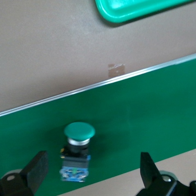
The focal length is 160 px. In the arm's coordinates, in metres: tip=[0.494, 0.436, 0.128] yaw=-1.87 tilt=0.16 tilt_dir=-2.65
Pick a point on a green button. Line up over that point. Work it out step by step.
Green button: pixel (77, 152)
Going straight down, the gripper lands at: (93, 134)
Error right in the image ≈ -0.023 m
Error up in the image ≈ -0.022 m
Image right, in the arm's axes = (cos(yaw), sin(yaw)) = (cos(-1.87), sin(-1.87)) = (-0.295, -0.956)
Image up, in the arm's axes = (-sin(yaw), cos(yaw)) = (0.956, -0.295)
Move = error right * image right + error up * image up = -0.023 * (-0.295, -0.956) + (-0.022) * (0.956, -0.295) = (-0.014, 0.028) m
Goal = tip + move = (0.494, 0.436) + (-0.014, 0.028) = (0.480, 0.464) m
Length of the move = sqrt((-0.014)^2 + 0.028^2) = 0.031 m
Lined up to begin with (within 0.02 m)? 0.031 >= 0.02, so no
